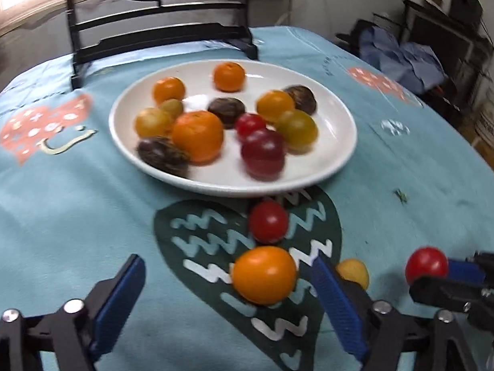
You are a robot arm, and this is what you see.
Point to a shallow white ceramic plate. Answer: column 340, row 128
